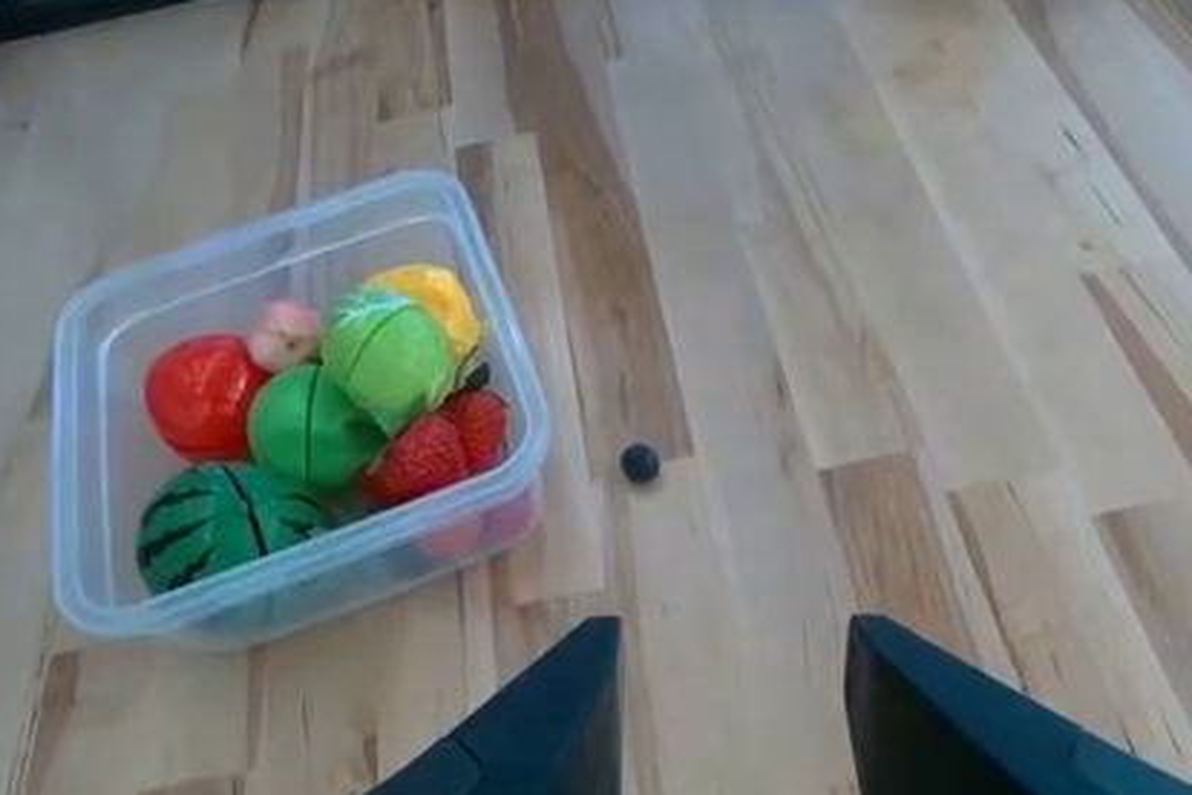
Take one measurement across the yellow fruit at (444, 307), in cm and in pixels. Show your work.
True span ~ 4.6 cm
Endpoints: (396, 267), (480, 338)
Span in pixels = sqrt((480 - 396)**2 + (338 - 267)**2) = 110 px
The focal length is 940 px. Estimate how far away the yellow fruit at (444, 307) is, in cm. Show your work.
Distance from the camera = focal length * true span / span in pixels = 940 * 4.6 / 110 = 39.3 cm
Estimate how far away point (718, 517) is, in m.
0.368
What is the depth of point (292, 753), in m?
0.336
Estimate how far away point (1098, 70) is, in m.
0.490
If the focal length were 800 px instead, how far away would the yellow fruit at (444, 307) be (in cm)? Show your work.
Distance from the camera = focal length * true span / span in pixels = 800 * 4.6 / 110 = 33.5 cm
